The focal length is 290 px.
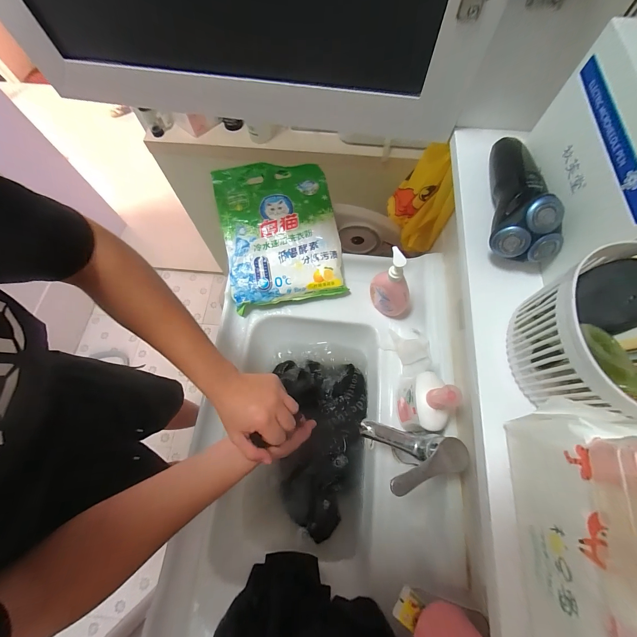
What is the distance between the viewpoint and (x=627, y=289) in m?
0.185

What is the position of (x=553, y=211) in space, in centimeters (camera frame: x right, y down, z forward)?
(19.6, -8.9, 23.8)

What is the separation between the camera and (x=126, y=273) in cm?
36.6

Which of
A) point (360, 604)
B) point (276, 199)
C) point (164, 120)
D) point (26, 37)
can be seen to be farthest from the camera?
point (164, 120)

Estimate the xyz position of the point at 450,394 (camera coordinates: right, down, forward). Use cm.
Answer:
(19.0, 11.0, 41.3)

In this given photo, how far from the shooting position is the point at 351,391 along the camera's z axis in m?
0.640

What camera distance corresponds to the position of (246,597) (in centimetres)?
46.7

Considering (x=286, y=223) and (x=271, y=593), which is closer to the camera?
(x=271, y=593)

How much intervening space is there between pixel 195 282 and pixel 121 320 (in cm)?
125.5

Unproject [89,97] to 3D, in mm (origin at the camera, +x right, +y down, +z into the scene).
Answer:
(-319, -309, 399)

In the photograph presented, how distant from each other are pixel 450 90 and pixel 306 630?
74.0 cm

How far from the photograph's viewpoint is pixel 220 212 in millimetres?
663

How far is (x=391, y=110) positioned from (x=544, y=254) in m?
0.245

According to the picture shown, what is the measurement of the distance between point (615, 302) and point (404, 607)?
45.7 centimetres

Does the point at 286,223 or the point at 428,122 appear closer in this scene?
the point at 428,122

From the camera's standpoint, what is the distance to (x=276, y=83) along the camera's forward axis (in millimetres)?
344

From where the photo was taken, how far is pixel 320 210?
656 mm

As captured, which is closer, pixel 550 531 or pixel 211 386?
pixel 550 531

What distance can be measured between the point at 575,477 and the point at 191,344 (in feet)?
1.346

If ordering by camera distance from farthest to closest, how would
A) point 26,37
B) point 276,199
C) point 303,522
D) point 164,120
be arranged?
point 164,120 → point 276,199 → point 303,522 → point 26,37

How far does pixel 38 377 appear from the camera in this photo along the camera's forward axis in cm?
46.2

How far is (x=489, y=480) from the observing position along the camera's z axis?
9.35 inches

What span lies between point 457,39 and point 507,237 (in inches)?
7.92
